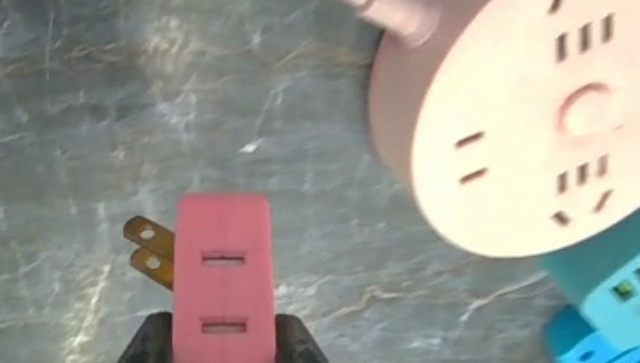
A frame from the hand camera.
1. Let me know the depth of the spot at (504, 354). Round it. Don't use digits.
thirteen inches
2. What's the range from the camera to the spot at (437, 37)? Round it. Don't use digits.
eight inches
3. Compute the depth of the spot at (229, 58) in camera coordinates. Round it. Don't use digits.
eight inches
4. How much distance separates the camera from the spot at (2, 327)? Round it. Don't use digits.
nine inches
